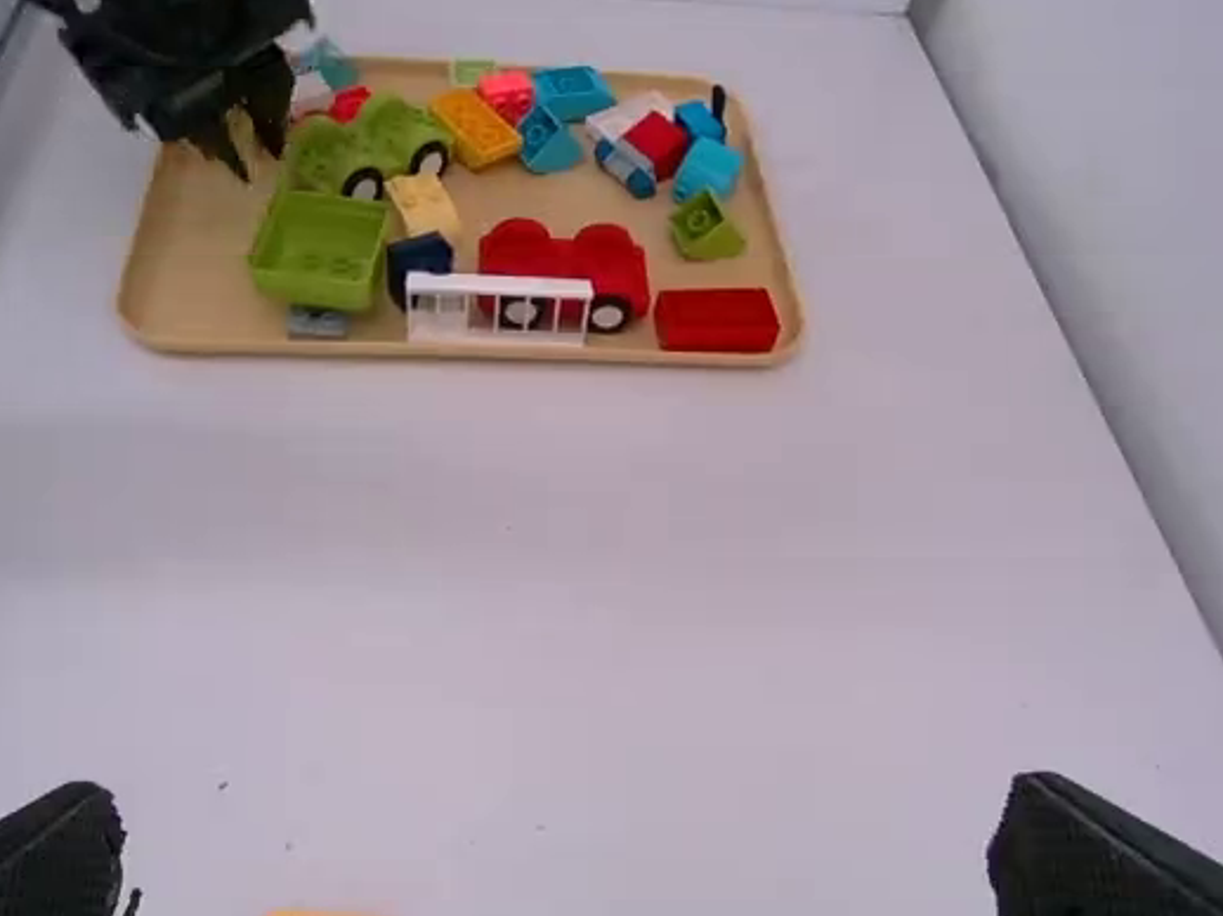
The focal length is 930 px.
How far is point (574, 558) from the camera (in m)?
0.444
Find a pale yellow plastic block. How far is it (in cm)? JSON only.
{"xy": [426, 208], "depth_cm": 53.7}
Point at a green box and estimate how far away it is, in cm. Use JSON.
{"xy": [322, 244], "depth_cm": 50.0}
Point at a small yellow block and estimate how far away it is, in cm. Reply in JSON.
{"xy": [485, 138], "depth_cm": 57.6}
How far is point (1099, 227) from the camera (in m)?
0.579
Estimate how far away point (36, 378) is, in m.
0.466
